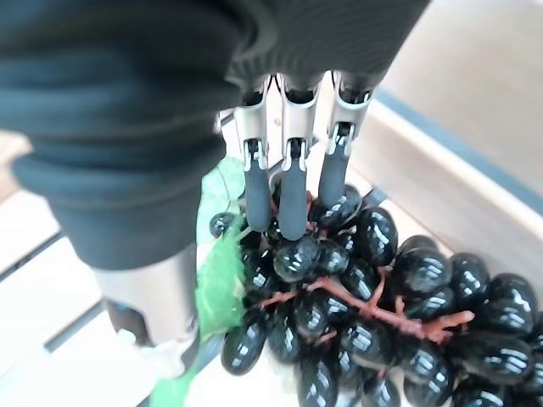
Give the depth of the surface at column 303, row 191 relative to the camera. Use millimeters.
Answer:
129 millimeters
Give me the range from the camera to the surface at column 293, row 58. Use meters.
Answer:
0.067 meters
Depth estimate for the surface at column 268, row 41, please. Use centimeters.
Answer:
5.8 centimeters
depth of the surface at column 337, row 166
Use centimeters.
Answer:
12.9 centimeters
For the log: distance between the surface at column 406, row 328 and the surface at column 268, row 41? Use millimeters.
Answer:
134 millimeters
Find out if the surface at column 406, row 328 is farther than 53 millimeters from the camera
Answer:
yes
